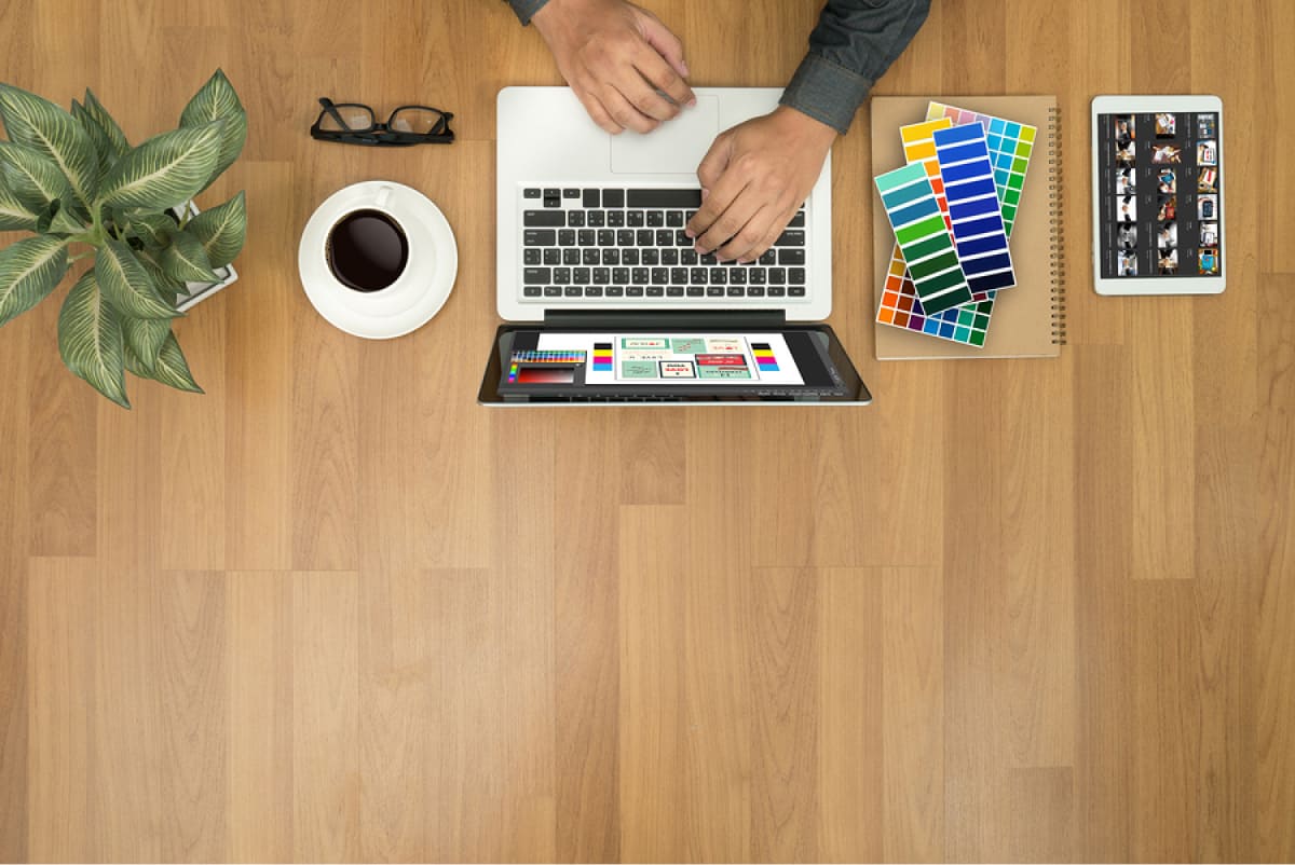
3D dist the laptop keyboard at 641,251 to the kraft paper notebook cover at 1030,233 (meters): 0.385
the white tablet at 1158,194 depth value (meters): 1.050
the kraft paper notebook cover at 1030,233 depth value (meters): 1.047
the laptop at 646,270 range from camera (meters): 1.005
